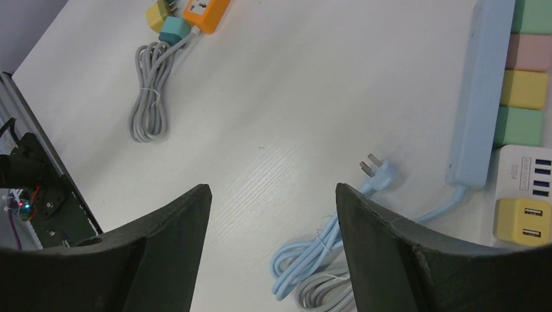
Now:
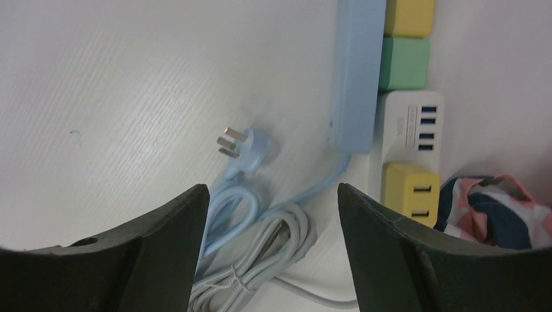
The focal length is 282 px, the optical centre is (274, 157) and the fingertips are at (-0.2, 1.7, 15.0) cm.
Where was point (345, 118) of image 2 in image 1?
[463, 157]
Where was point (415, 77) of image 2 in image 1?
[529, 138]
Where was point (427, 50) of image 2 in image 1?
[541, 119]
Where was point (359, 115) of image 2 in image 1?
[476, 156]
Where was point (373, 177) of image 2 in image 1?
[487, 212]
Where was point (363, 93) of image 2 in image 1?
[480, 141]
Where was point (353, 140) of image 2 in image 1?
[470, 173]
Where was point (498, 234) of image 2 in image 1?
out of view
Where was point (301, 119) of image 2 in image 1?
[424, 161]
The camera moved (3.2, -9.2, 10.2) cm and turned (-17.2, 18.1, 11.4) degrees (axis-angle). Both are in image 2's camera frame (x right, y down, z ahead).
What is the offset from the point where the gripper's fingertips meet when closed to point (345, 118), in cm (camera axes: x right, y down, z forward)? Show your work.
Same point in image 1: (463, 157)
Lens distortion: small
Without the rotation = (463, 157) rotated by (17.2, -18.1, -11.4) degrees = (349, 49)
Disparity in y = 49 - 118 = -69 px
Pixels from centre = 49 - 157 = -108 px
Depth = (focal length × move down - pixels from centre × move ahead) / disparity = (282 × (-9.2) - (-108) × 10.2) / (-69) = (-2594.4 - (-1101.6)) / (-69) = -1492.8 / (-69) = 21.6 cm
Right of the camera = (x - centre x) × depth / focal length = (345 - 274) × 21.6 / 282 = 5.4 cm
Down from the camera = (y - centre y) × depth / focal length = (118 - 157) × 21.6 / 282 = -3.0 cm
Offset = (right, down, depth) - fingertips = (5.4, -3.0, 21.6) - (-0.2, 1.7, 15.0) = (5.6, -4.7, 6.6) cm
Would the fingertips close on that exact spot? no
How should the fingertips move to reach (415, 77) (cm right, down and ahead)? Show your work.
Same point in image 1: (529, 138)
Lens distortion: small
Without the rotation = (529, 138) rotated by (17.2, -18.1, -11.4) degrees = (398, 24)
Disparity in y = 24 - 77 = -53 px
Pixels from centre = 24 - 157 = -133 px
Depth = (focal length × move down - pixels from centre × move ahead) / disparity = (282 × (-9.2) - (-133) × 10.2) / (-53) = (-2594.4 - (-1356.6)) / (-53) = -1237.8 / (-53) = 23.4 cm
Right of the camera = (x - centre x) × depth / focal length = (415 - 274) × 23.4 / 282 = 11.7 cm
Down from the camera = (y - centre y) × depth / focal length = (77 - 157) × 23.4 / 282 = -6.6 cm
Offset = (right, down, depth) - fingertips = (11.7, -6.6, 23.4) - (-0.2, 1.7, 15.0) = (11.9, -8.3, 8.4) cm
Would the fingertips close on that exact spot? no
